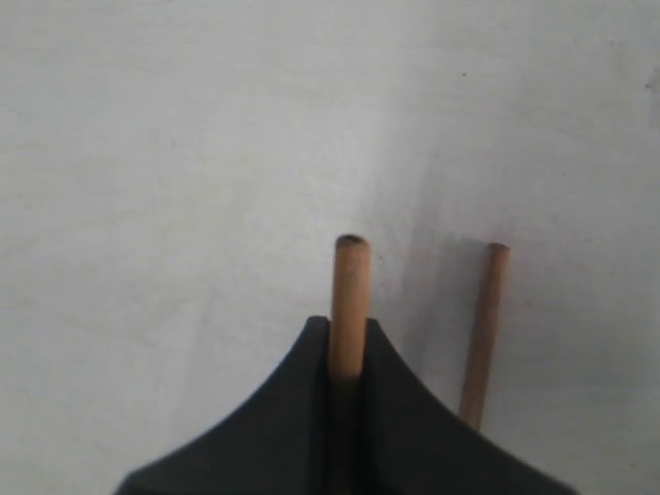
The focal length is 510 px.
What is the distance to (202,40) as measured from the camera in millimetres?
159

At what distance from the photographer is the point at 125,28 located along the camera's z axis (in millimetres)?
163

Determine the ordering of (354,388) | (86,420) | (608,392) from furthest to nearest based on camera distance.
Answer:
(86,420) → (608,392) → (354,388)

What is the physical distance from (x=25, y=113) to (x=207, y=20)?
6.9 cm

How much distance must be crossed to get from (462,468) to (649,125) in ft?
0.39

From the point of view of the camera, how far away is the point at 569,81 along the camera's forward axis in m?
0.14

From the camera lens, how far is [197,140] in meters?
0.16

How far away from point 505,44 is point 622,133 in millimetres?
40

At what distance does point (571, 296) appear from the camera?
0.14m

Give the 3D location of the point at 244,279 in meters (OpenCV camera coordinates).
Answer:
(-0.026, 0.016, 0.157)

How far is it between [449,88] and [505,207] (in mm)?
38

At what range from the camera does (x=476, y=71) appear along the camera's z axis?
145 millimetres

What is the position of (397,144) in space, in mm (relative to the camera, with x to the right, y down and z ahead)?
(20, -24, 149)

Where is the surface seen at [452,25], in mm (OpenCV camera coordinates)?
(35, -58, 146)

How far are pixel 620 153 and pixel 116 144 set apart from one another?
150 mm

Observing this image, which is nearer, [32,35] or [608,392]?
[608,392]

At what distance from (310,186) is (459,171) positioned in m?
0.04

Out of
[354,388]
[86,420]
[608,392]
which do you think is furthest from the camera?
[86,420]

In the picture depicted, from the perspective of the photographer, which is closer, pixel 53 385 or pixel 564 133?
pixel 564 133

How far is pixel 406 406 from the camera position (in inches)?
3.15

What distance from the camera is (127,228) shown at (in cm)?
16.4

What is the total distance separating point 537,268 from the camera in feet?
0.47

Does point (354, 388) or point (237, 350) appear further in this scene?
point (237, 350)
